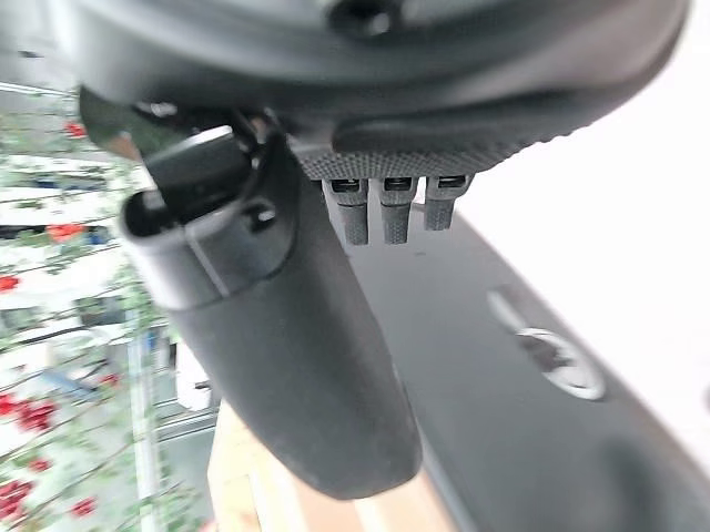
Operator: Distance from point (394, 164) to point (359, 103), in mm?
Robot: 30mm
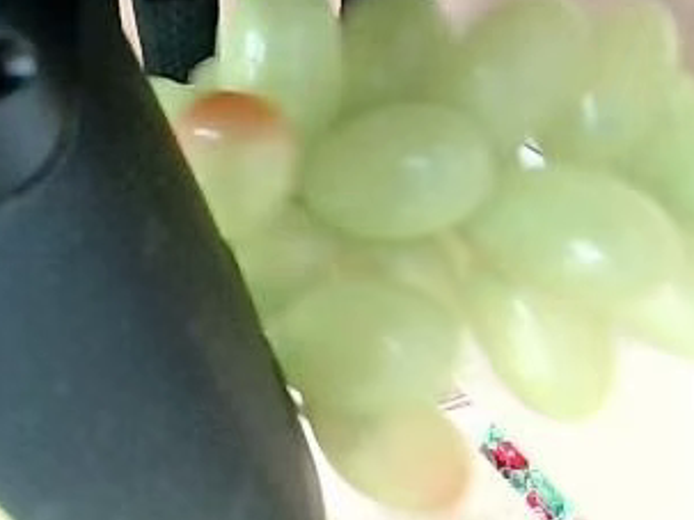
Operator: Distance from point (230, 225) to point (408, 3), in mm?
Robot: 43mm
